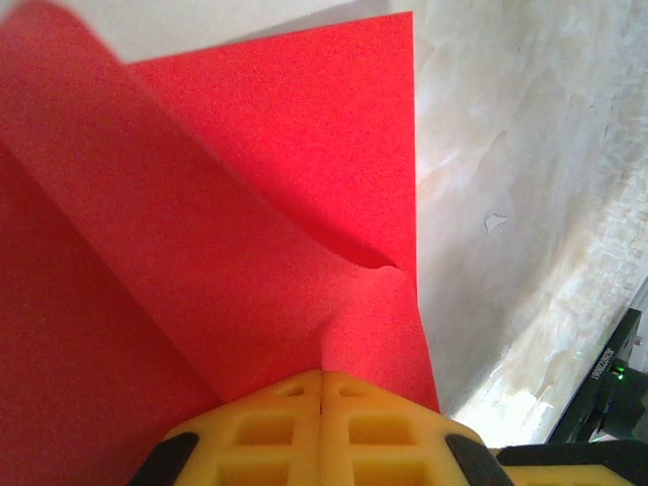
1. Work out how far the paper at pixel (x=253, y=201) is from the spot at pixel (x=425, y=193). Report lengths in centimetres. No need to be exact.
5 centimetres
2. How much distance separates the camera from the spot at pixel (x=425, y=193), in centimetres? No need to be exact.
10 centimetres
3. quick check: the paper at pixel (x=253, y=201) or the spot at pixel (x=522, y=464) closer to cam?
the paper at pixel (x=253, y=201)
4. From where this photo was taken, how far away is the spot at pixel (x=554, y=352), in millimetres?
240 millimetres
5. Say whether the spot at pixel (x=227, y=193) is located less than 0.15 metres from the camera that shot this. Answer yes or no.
yes
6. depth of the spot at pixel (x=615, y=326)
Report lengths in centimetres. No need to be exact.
37 centimetres
